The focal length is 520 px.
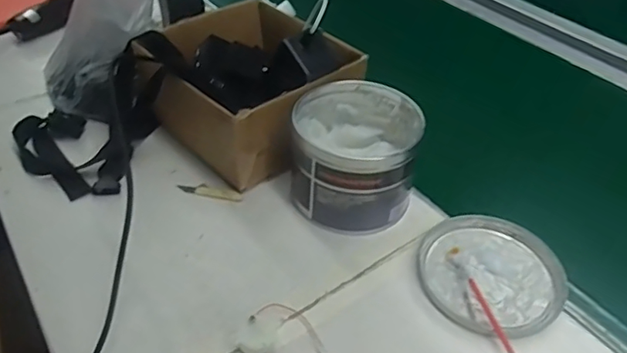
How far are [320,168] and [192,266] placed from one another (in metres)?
0.15

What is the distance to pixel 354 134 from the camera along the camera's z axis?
0.59 m

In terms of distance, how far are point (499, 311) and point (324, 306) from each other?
0.15 meters

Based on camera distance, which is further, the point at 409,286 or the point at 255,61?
the point at 255,61

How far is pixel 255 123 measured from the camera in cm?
51.2

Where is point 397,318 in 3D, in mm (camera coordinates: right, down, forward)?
(72, 123, 458)

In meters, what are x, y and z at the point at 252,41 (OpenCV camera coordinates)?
(-0.082, -0.181, 0.693)

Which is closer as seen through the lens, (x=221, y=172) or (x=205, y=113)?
(x=205, y=113)

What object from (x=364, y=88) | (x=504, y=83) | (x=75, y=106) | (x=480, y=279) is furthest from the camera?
(x=504, y=83)

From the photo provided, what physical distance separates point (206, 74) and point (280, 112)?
114 mm

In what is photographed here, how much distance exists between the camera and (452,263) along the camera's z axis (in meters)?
0.51

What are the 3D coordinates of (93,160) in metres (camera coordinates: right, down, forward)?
(-0.246, -0.018, 0.575)

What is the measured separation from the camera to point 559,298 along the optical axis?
0.48 meters

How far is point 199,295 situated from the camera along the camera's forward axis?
47.2 cm

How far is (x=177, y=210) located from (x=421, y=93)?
1.942 ft

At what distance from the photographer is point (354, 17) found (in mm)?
1115

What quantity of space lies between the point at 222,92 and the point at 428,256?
290 mm

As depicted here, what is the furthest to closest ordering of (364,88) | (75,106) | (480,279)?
(75,106)
(364,88)
(480,279)

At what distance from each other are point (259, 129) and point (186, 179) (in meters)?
0.12

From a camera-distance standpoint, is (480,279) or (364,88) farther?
(364,88)

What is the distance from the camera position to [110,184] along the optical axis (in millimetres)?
563

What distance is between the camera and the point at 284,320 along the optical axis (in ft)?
1.48

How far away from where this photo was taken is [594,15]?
255.0cm
